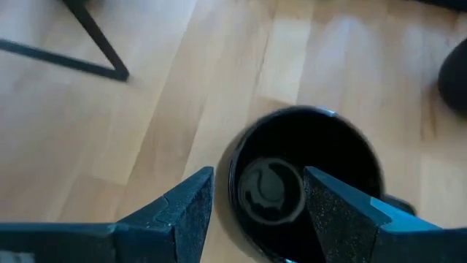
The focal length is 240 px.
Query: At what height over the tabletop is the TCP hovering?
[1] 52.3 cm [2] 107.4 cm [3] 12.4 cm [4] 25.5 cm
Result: [3] 12.4 cm
